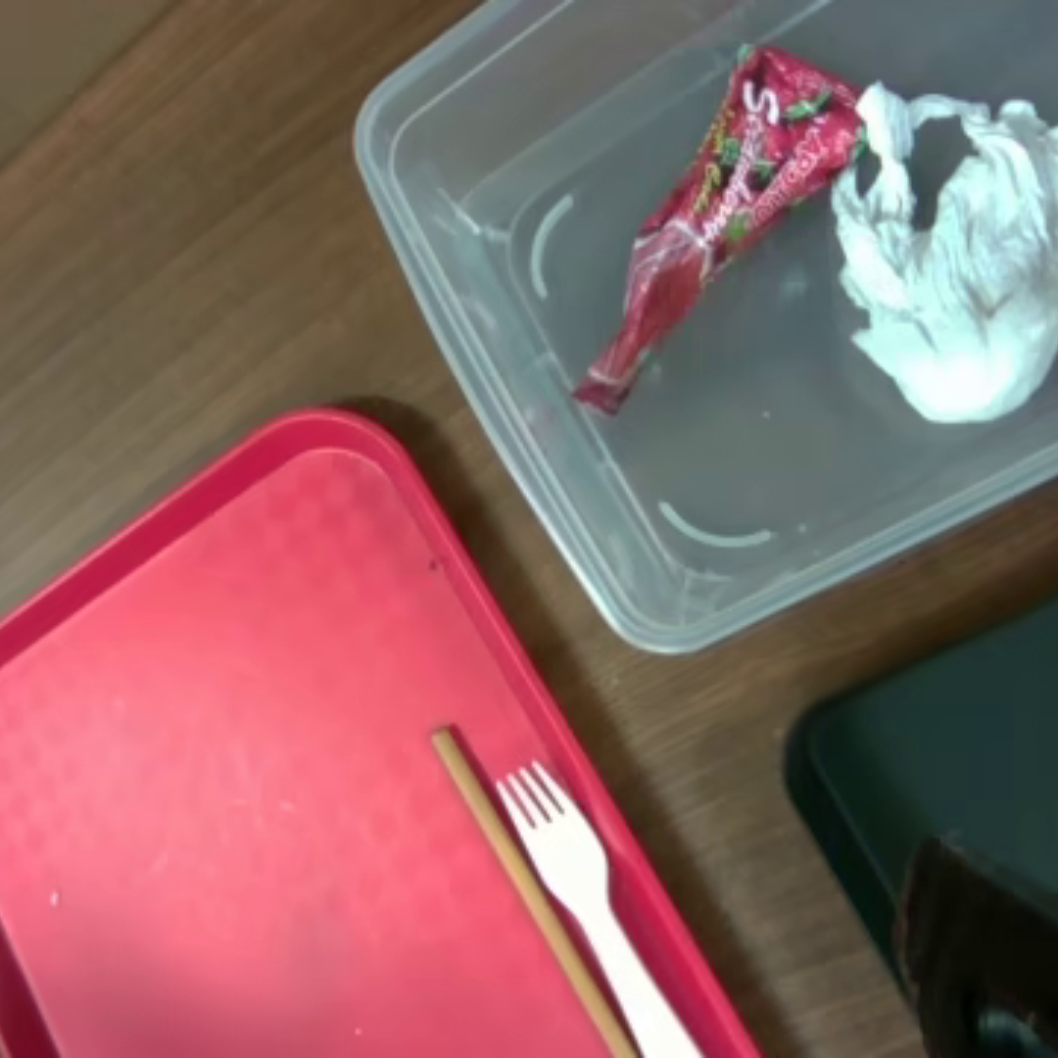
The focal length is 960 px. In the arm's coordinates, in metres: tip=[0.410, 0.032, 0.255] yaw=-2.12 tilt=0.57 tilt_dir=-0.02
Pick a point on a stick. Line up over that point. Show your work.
Stick: at (445, 745)
Where the gripper would land: (670, 663)
Gap right in the image ≈ -0.085 m
Gap up in the image ≈ -0.034 m
Image right, in the arm's axes = (cos(yaw), sin(yaw)) = (cos(-2.12), sin(-2.12)) = (-0.522, -0.853)
Image up, in the arm's axes = (-sin(yaw), cos(yaw)) = (0.853, -0.522)
Move = gap right · image right + gap up · image up = -0.085 · (-0.522, -0.853) + (-0.034) · (0.853, -0.522) = (0.015, 0.090) m
Target = tip + move = (0.410, 0.032) + (0.015, 0.090) = (0.425, 0.122) m
Distance to move = √(0.015² + 0.090²) = 0.091 m
Already lined up (within 0.02 m)? 0.091 ≥ 0.02, so no
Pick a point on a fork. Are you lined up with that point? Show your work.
Fork: at (551, 824)
Where the gripper would land: (670, 663)
Gap right in the image ≈ -0.043 m
Gap up in the image ≈ -0.060 m
Image right, in the arm's axes = (cos(yaw), sin(yaw)) = (cos(-2.12), sin(-2.12)) = (-0.522, -0.853)
Image up, in the arm's axes = (-sin(yaw), cos(yaw)) = (0.853, -0.522)
Move = gap right · image right + gap up · image up = -0.043 · (-0.522, -0.853) + (-0.060) · (0.853, -0.522) = (-0.029, 0.068) m
Target = tip + move = (0.410, 0.032) + (-0.029, 0.068) = (0.381, 0.100) m
Distance to move = √((-0.029)² + 0.068²) = 0.074 m
Lined up (within 0.02 m)? 0.074 ≥ 0.02, so no
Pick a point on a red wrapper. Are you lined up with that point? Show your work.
Red wrapper: at (780, 148)
Where the gripper would land: (670, 663)
Gap right in the image ≈ 0.041 m
Gap up in the image ≈ 0.176 m
Image right, in the arm's axes = (cos(yaw), sin(yaw)) = (cos(-2.12), sin(-2.12)) = (-0.522, -0.853)
Image up, in the arm's axes = (-sin(yaw), cos(yaw)) = (0.853, -0.522)
Move = gap right · image right + gap up · image up = 0.041 · (-0.522, -0.853) + 0.176 · (0.853, -0.522) = (0.129, -0.127) m
Target = tip + move = (0.410, 0.032) + (0.129, -0.127) = (0.539, -0.095) m
Distance to move = √(0.129² + (-0.127)²) = 0.181 m
Lined up (within 0.02 m)? 0.181 ≥ 0.02, so no
